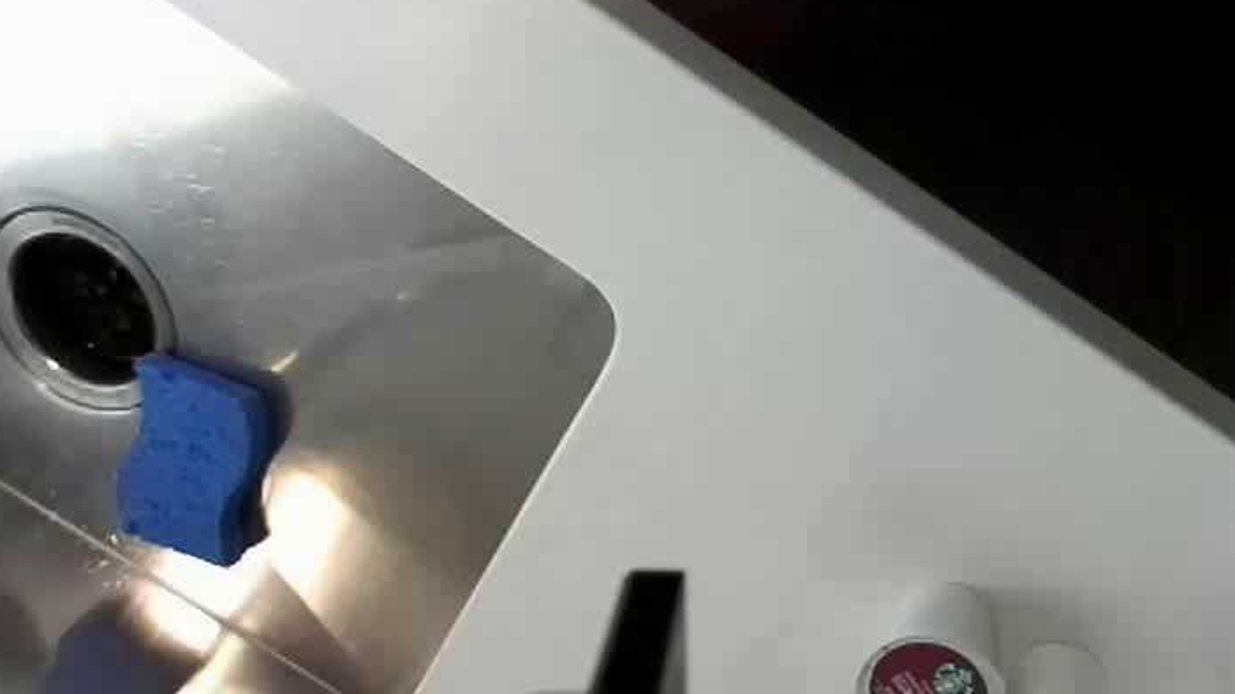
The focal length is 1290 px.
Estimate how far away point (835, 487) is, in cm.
45.8
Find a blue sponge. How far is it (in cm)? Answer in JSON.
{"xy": [184, 467], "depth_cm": 71.9}
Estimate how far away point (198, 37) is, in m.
0.62
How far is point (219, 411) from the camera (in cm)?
69.7
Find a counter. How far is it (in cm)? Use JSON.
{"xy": [797, 430], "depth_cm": 45.1}
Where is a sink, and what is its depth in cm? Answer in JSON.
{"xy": [409, 287], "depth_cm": 65.6}
